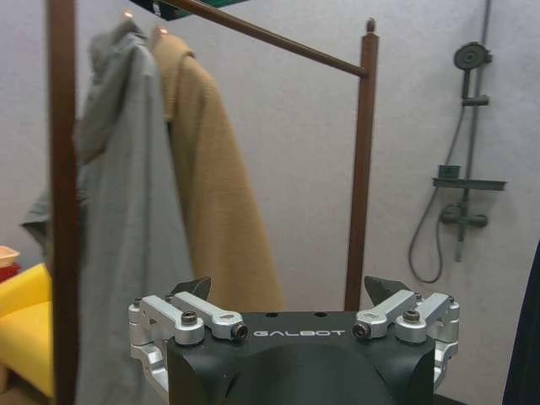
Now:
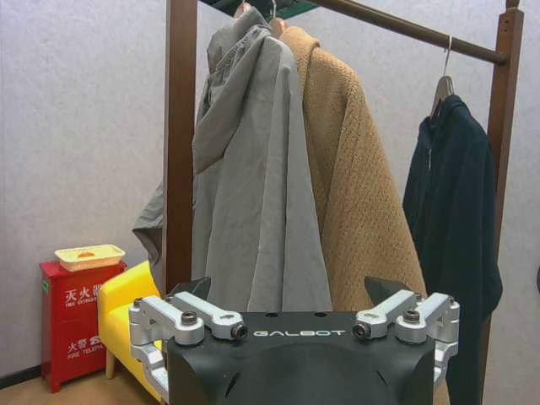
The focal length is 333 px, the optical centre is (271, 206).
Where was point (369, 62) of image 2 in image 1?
[273, 64]
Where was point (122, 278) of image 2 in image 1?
[16, 281]
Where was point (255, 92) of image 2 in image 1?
[129, 93]
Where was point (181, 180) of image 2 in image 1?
[66, 172]
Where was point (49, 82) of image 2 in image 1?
out of view
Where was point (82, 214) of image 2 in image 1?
out of view
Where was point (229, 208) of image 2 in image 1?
[111, 196]
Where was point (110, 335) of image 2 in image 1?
[0, 346]
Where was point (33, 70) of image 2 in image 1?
out of view
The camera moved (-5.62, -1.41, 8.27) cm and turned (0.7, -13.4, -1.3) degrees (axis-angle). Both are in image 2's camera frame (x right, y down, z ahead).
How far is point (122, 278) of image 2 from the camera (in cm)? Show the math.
In image 1: (16, 281)
Lens distortion: small
With the camera's turn undone = (16, 281) rotated by (-0.7, 13.4, 1.3) degrees = (121, 271)
Disparity in y = 271 − 278 = -7 px, too small to triangulate
Depth ≈ 170.2 cm
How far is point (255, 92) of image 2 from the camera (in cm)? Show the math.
In image 1: (129, 93)
Lens distortion: small
With the camera's turn undone = (129, 93) rotated by (-0.7, 13.4, 1.3) degrees = (217, 103)
Disparity in x = 217 − 255 = -38 px
Pixels from centre = 217 − 271 = -54 px
Depth = (focal length × move right − pixels from centre × move ahead) / disparity = (333 × (-5.62) − (-54) × 8.27) / (-38) = (-1871.46 − (-446.58)) / (-38) = -1424.88 / (-38) = 37.5 cm
